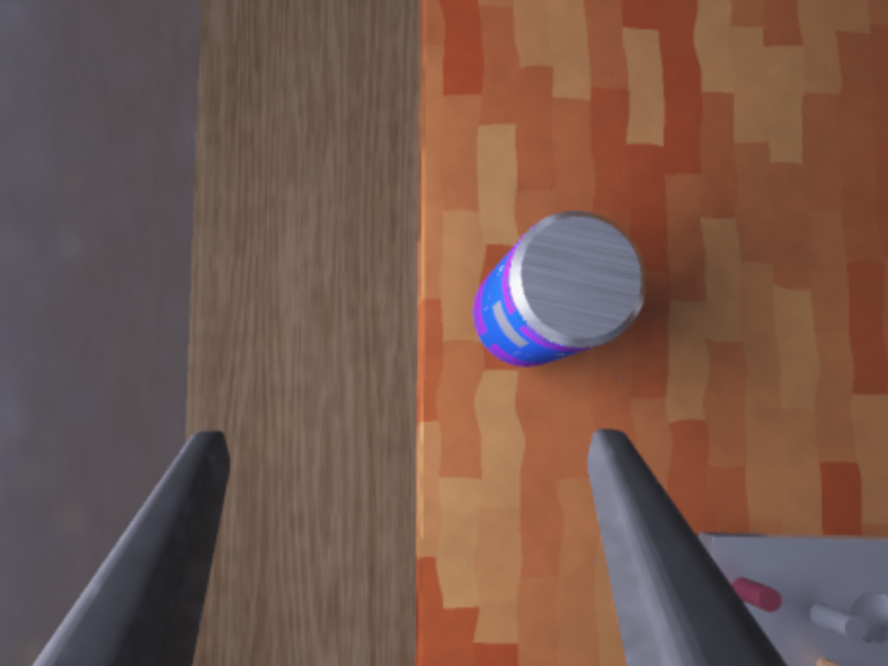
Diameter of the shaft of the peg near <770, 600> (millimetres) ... 13
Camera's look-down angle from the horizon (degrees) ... 80
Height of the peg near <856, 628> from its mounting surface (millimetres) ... 33
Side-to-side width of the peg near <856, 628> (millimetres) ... 13
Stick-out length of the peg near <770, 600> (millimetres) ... 31
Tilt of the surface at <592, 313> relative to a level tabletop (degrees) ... 0
